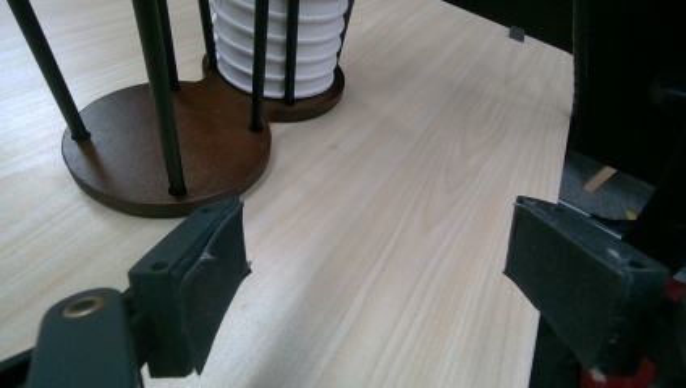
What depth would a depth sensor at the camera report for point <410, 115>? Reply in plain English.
Depth: 28.2 centimeters.

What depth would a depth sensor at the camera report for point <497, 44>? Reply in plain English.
Depth: 43.6 centimeters.

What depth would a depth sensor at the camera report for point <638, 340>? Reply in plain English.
Depth: 6.2 centimeters.

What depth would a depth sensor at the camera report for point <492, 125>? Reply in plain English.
Depth: 30.1 centimeters.

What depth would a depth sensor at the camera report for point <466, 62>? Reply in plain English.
Depth: 37.8 centimeters.

